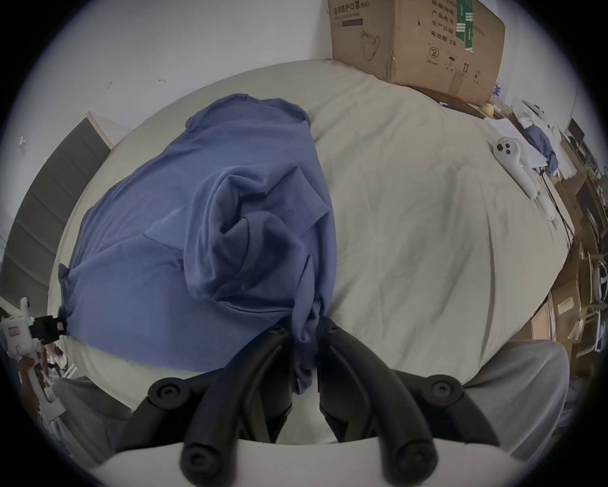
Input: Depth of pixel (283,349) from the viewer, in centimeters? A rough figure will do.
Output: 8 centimeters, roughly.
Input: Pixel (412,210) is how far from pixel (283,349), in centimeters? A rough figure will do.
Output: Roughly 15 centimeters.
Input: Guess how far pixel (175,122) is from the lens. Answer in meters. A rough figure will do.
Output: Maybe 0.35 meters.
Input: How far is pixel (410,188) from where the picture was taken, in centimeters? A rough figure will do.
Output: It's roughly 15 centimeters from the lens.
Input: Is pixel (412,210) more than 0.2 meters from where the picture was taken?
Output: No.
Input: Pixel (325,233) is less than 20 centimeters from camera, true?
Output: Yes.
